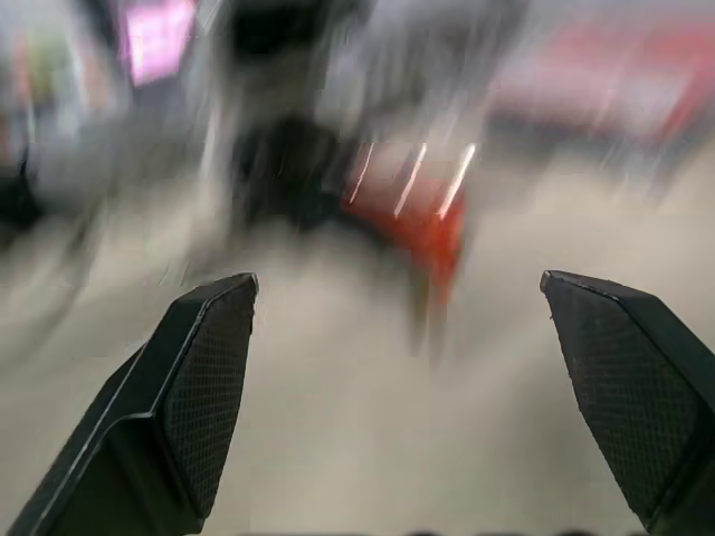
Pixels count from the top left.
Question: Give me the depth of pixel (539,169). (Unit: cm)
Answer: That's 38.8 cm.

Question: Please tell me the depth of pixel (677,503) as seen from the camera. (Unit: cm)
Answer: It's roughly 6.2 cm from the lens.

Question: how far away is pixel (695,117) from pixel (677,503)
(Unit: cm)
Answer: Close to 40.7 cm.

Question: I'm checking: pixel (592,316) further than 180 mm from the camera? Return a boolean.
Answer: False

